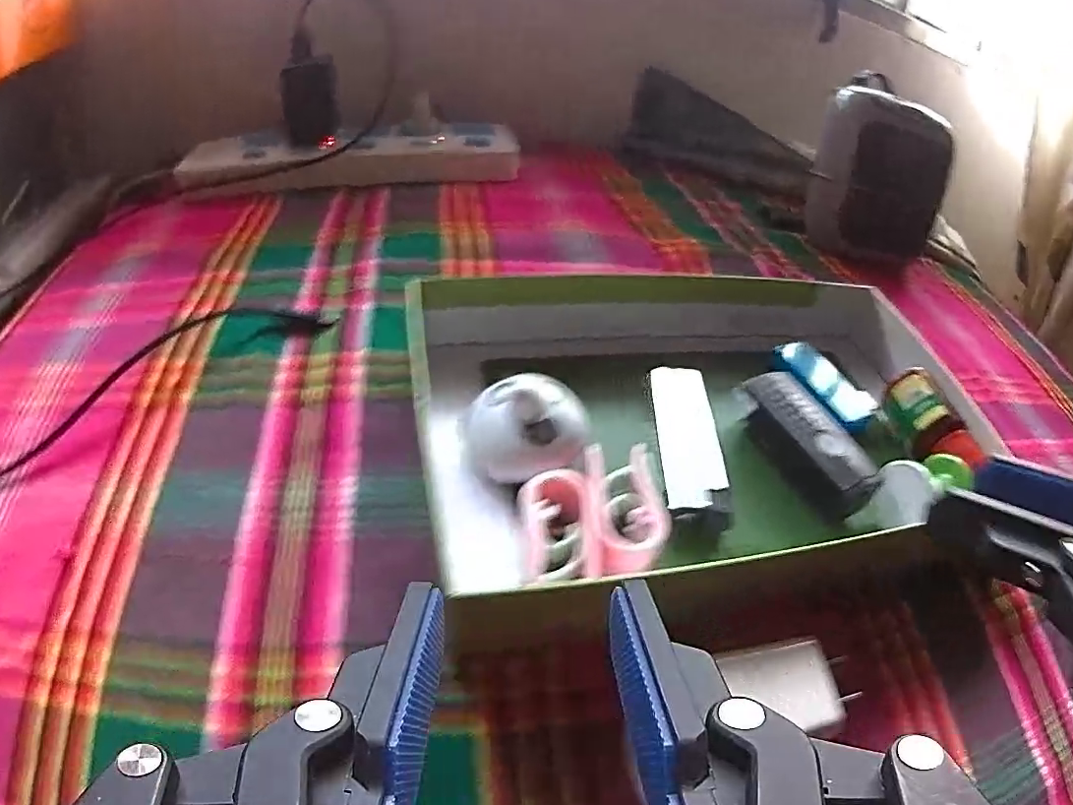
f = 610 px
The white rounded figurine at (525,424) lies at a distance from the green box at (591,331) of about 8.6cm.
For the white rounded figurine at (525,424), the width is 4.3cm.
In terms of distance to the camera, between the power strip at (460,153) and the white rounded figurine at (525,424) the larger belongs to the power strip.
The green box at (591,331) appears at a camera distance of 27.2cm.
